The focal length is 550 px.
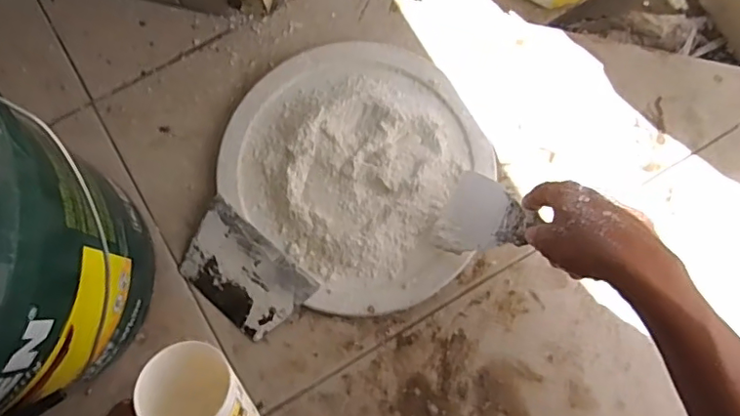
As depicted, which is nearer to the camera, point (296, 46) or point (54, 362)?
point (54, 362)

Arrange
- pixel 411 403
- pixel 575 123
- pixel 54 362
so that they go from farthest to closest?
pixel 575 123, pixel 411 403, pixel 54 362

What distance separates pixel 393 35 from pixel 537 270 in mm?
323

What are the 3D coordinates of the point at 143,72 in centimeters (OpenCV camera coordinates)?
(-26.9, -16.1, 65.1)

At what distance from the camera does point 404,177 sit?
589mm

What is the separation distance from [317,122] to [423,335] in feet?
0.847

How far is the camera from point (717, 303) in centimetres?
65.1

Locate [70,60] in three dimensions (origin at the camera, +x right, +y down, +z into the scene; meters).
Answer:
(-0.357, -0.176, 0.653)

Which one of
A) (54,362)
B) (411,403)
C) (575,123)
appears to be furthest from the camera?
(575,123)

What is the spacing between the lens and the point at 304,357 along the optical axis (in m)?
0.586

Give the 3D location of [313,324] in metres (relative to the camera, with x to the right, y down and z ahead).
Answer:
(-0.061, 0.126, 0.591)

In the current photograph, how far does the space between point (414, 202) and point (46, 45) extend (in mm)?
479

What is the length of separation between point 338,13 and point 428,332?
0.392 metres

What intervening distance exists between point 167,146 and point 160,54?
11.7 centimetres

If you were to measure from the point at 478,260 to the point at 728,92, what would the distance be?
0.367 m

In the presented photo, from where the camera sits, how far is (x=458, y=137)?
616 millimetres

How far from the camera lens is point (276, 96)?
0.624m

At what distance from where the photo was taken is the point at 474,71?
65.4 cm

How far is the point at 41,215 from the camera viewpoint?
33.5cm

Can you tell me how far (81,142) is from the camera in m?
0.622

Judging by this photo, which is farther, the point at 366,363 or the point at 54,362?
the point at 366,363

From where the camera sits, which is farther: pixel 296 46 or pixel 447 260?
pixel 296 46

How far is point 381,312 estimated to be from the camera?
580 millimetres
